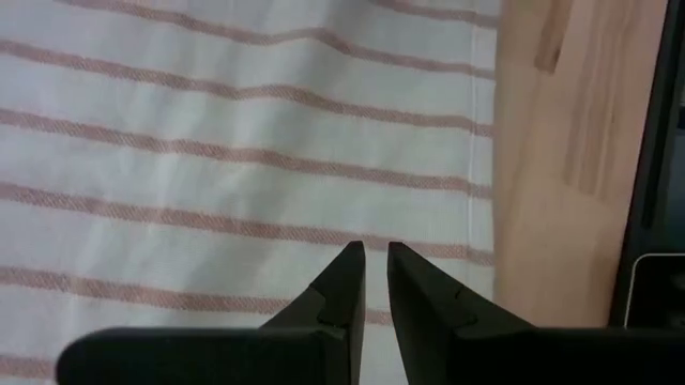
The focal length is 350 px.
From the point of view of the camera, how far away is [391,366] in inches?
5.98

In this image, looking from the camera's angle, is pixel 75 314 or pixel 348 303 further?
pixel 75 314

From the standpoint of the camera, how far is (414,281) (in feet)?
0.25

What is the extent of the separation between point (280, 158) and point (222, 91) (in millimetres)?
43

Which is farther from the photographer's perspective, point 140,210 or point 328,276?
point 140,210

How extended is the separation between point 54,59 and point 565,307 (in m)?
0.27

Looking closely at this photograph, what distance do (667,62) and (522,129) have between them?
0.12m

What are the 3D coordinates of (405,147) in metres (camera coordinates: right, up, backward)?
(0.030, 0.025, -0.175)

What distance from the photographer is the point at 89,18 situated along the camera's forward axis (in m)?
0.16

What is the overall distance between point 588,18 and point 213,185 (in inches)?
9.48

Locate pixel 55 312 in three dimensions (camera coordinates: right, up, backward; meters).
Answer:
(-0.113, -0.046, -0.133)

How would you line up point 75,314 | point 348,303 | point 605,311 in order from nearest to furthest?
point 348,303 < point 75,314 < point 605,311

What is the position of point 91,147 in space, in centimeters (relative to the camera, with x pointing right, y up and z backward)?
(-11.0, 2.1, -14.9)

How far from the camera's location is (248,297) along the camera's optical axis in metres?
0.15

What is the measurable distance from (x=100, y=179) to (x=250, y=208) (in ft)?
0.21

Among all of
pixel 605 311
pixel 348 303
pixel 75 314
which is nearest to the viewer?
pixel 348 303

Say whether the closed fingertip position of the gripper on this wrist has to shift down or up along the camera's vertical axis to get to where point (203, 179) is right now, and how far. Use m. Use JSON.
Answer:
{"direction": "up", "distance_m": 0.026}

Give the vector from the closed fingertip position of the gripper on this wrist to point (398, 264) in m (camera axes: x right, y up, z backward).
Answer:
(0.003, 0.002, 0.022)

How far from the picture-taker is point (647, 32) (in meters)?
0.22

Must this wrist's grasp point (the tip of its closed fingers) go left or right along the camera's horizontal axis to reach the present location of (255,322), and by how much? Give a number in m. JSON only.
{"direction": "left", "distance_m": 0.048}

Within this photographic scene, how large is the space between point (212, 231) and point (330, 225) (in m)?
0.05

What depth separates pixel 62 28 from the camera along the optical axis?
0.16 m

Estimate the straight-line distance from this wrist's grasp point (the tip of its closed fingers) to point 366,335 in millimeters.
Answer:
61

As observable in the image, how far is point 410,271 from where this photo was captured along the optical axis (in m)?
0.08

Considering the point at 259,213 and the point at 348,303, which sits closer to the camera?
the point at 348,303

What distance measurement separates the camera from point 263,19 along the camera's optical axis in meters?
0.17

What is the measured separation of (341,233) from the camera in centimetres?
16.0
